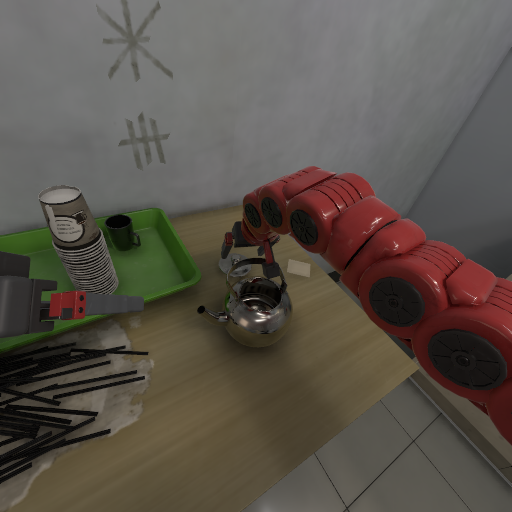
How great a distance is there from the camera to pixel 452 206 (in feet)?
4.55

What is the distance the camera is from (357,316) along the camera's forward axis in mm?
578

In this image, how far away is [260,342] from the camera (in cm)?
45.4

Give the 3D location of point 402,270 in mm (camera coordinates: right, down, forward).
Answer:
(117, 12, 206)

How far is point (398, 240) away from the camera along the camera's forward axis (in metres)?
0.22

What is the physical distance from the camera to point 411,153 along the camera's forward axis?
3.907ft

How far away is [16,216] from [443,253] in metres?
0.76

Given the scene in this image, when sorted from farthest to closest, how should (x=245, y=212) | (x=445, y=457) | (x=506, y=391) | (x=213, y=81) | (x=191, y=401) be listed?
(x=445, y=457) > (x=213, y=81) > (x=191, y=401) > (x=245, y=212) > (x=506, y=391)

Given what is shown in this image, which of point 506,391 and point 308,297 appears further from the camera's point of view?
point 308,297

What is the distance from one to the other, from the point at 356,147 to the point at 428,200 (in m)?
0.80

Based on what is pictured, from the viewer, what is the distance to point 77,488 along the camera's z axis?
0.32 metres

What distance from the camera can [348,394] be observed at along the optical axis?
449 mm

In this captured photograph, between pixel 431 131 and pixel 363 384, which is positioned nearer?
pixel 363 384

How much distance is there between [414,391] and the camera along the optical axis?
124.3cm

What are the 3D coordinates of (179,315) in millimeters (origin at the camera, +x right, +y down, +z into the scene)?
(-153, 119, 519)

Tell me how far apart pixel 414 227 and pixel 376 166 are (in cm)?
101.6

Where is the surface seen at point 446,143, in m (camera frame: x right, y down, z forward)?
(0.954, -0.563, 1.297)

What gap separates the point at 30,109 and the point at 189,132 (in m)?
0.29

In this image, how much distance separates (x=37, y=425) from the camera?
14.22 inches

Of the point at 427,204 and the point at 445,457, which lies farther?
the point at 427,204

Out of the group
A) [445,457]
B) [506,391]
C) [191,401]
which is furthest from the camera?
[445,457]

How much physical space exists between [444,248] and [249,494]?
38.0cm

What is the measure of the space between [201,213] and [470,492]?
1.43 m
